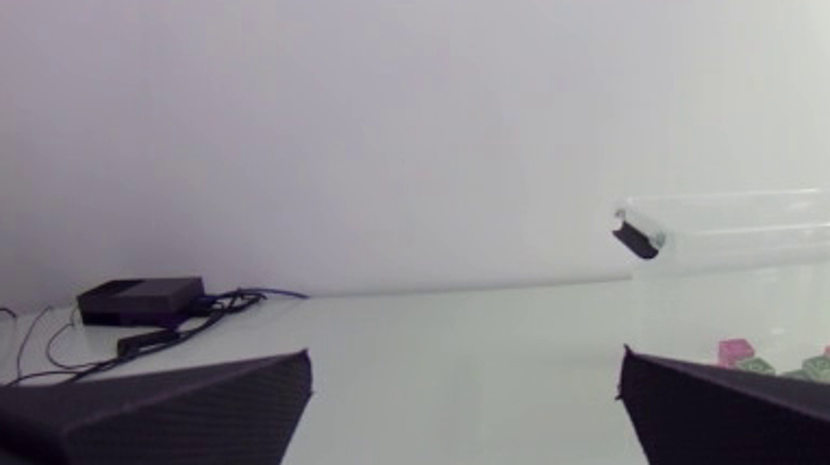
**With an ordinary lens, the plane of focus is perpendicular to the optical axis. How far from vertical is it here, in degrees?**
~11 deg.

